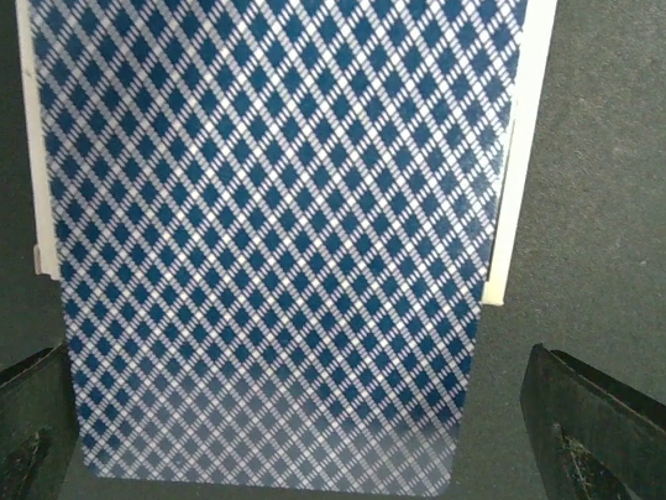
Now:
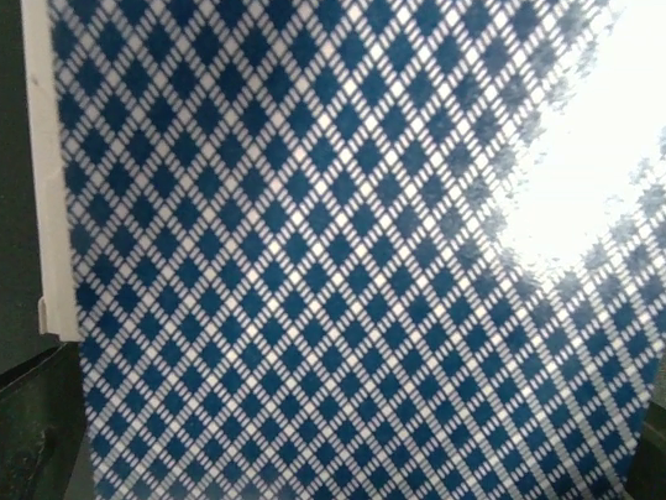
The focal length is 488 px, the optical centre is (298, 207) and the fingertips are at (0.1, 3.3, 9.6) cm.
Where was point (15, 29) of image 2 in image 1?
[13, 36]
